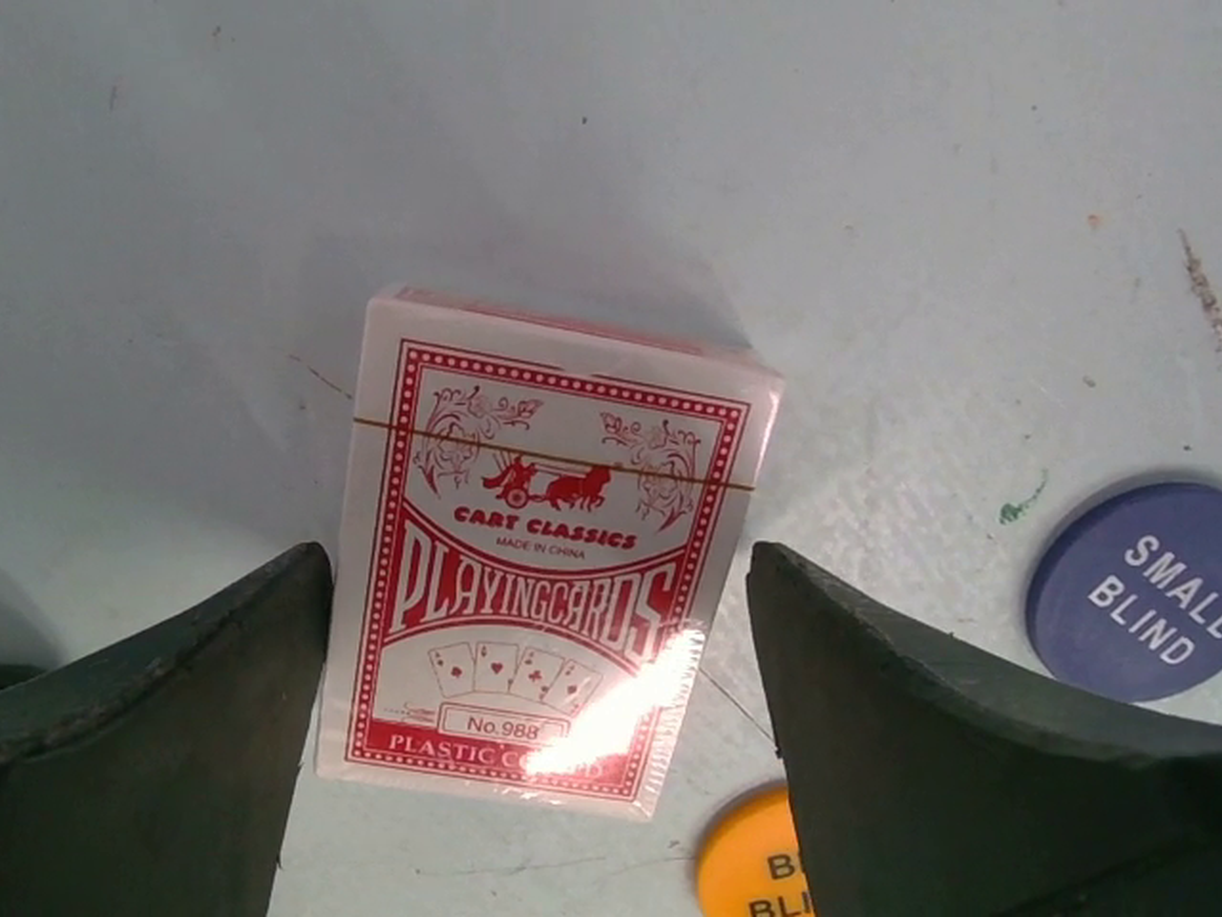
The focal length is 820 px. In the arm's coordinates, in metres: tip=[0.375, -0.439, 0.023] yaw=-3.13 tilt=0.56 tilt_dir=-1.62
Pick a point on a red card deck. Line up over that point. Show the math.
Red card deck: at (562, 438)
Spot straight below the gripper: (538, 559)
Gap right in the picture ≈ 0.004 m
Gap up in the picture ≈ 0.027 m
Picture right, in the arm's axes = (cos(yaw), sin(yaw)) = (cos(-3.13), sin(-3.13)) = (-1.000, -0.012)
Picture up, in the arm's axes = (-sin(yaw), cos(yaw)) = (0.012, -1.000)
Move = gap right × picture right + gap up × picture up = 0.004 × (-1.000, -0.012) + 0.027 × (0.012, -1.000) = (-0.004, -0.027) m
Goal = tip + move = (0.375, -0.439) + (-0.004, -0.027) = (0.371, -0.466) m
Length of the move = √((-0.004)² + (-0.027)²) = 0.027 m
Lined up before moving (within 0.02 m)? 0.027 ≥ 0.02, so no
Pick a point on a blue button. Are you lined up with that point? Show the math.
Blue button: at (1152, 597)
Spot straight below the gripper: (538, 559)
Gap right in the picture ≈ 0.122 m
Gap up in the picture ≈ -0.012 m
Picture right, in the arm's axes = (cos(yaw), sin(yaw)) = (cos(-3.13), sin(-3.13)) = (-1.000, -0.012)
Picture up, in the arm's axes = (-sin(yaw), cos(yaw)) = (0.012, -1.000)
Move = gap right × picture right + gap up × picture up = 0.122 × (-1.000, -0.012) + (-0.012) × (0.012, -1.000) = (-0.122, 0.011) m
Goal = tip + move = (0.375, -0.439) + (-0.122, 0.011) = (0.253, -0.428) m
Length of the move = √((-0.122)² + 0.011²) = 0.122 m
Lined up (within 0.02 m)? 0.122 ≥ 0.02, so no
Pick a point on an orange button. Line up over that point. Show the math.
Orange button: at (747, 877)
Spot straight below the gripper: (538, 559)
Gap right in the picture ≈ 0.046 m
Gap up in the picture ≈ -0.082 m
Picture right, in the arm's axes = (cos(yaw), sin(yaw)) = (cos(-3.13), sin(-3.13)) = (-1.000, -0.012)
Picture up, in the arm's axes = (-sin(yaw), cos(yaw)) = (0.012, -1.000)
Move = gap right × picture right + gap up × picture up = 0.046 × (-1.000, -0.012) + (-0.082) × (0.012, -1.000) = (-0.047, 0.081) m
Goal = tip + move = (0.375, -0.439) + (-0.047, 0.081) = (0.328, -0.358) m
Length of the move = √((-0.047)² + 0.081²) = 0.094 m
Lined up before moving (within 0.02 m)? 0.094 ≥ 0.02, so no
